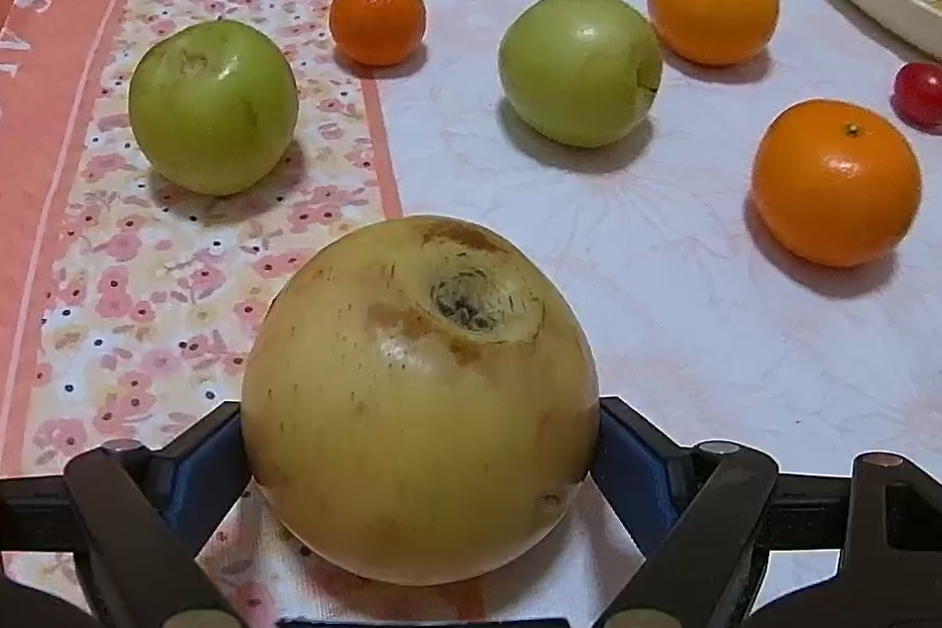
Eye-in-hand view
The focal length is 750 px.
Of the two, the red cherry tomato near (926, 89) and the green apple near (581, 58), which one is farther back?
the red cherry tomato

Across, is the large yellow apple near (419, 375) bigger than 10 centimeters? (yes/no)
no

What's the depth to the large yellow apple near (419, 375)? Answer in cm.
~11.3 centimeters

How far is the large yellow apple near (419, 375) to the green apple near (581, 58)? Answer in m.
~0.146 meters

